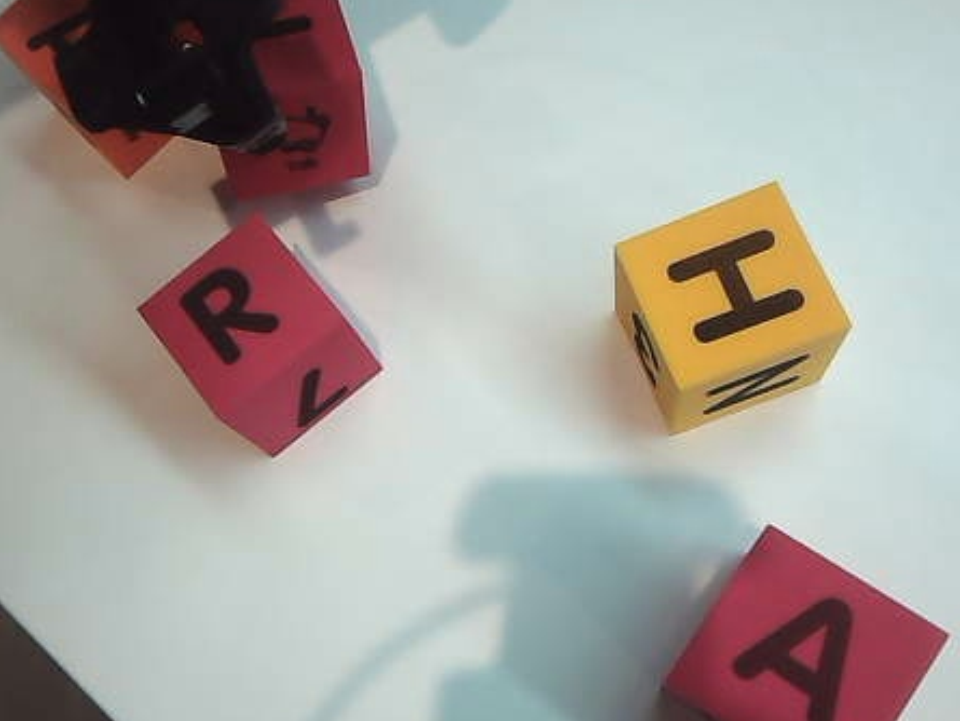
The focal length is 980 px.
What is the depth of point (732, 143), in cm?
34.7
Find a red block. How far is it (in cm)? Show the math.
Position in the image: (259, 335)
Endpoints: (196, 259), (322, 418)
Apparent size = sqrt((322 - 196)^2 + (418 - 259)^2) = 203 px
Actual size: about 6.8 cm
Depth = focal length * actual size / apparent size = 980 * 6.8 / 203 = 32.8 cm
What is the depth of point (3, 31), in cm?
36.1
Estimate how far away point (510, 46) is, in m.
0.376
